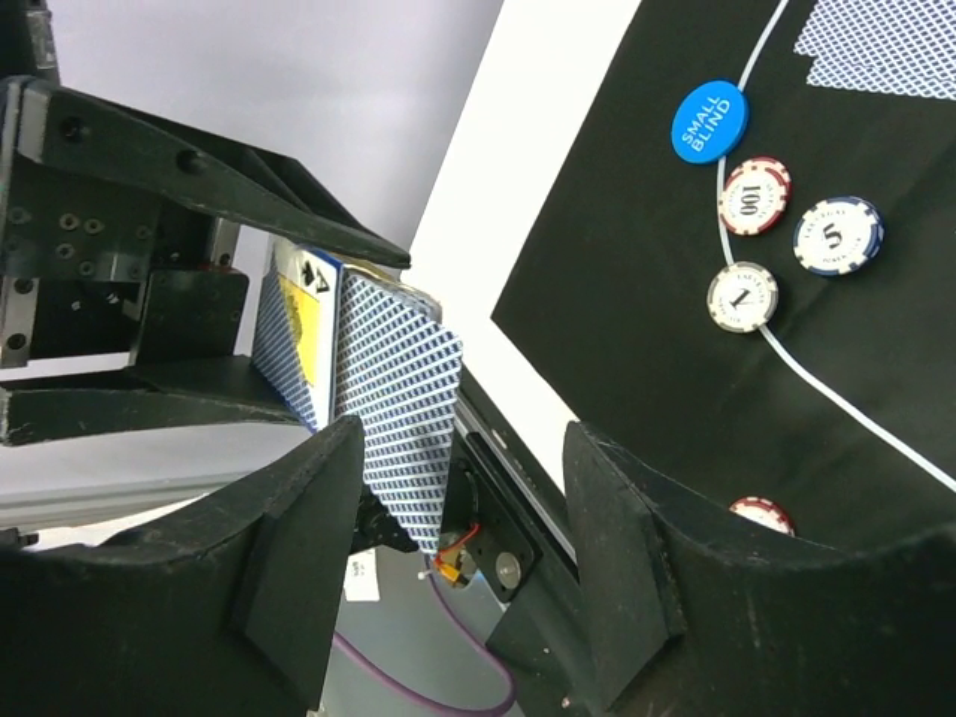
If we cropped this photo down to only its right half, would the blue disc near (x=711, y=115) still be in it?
yes
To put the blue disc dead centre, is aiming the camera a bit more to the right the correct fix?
yes
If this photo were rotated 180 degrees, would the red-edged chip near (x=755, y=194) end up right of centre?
no
